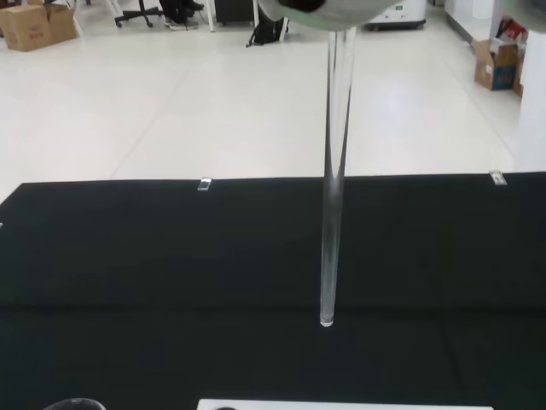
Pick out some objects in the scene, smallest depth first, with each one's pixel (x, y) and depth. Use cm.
metal clip: [497, 177], 87.8 cm
metal clip: [204, 184], 91.9 cm
cardboard box: [497, 71], 330.1 cm
cardboard box: [27, 27], 447.4 cm
black backpack: [267, 31], 448.9 cm
black office chair: [127, 15], 519.0 cm

